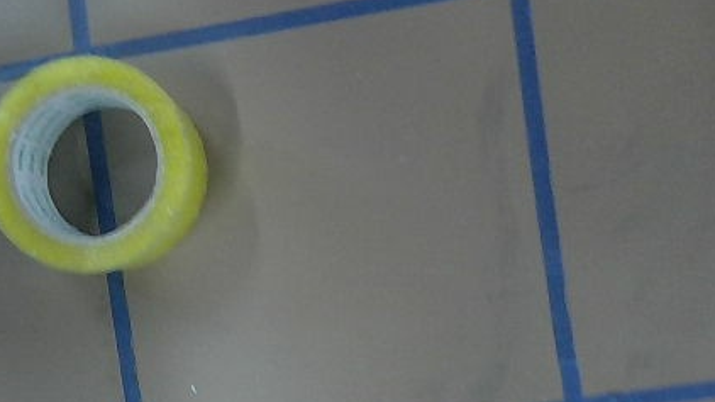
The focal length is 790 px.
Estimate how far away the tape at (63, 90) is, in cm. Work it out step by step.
Physical span ≈ 11.5 cm
Edge pixels: (11, 89), (170, 248)
Span in pixels = √((170 − 11)² + (248 − 89)²) = 225 px
Distance from the camera = focal length × physical span / span in pixels = 790 × 11.5 / 225 = 40.4 cm
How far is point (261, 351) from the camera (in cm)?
44.6
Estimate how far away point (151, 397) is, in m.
0.45
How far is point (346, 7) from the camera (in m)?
0.43
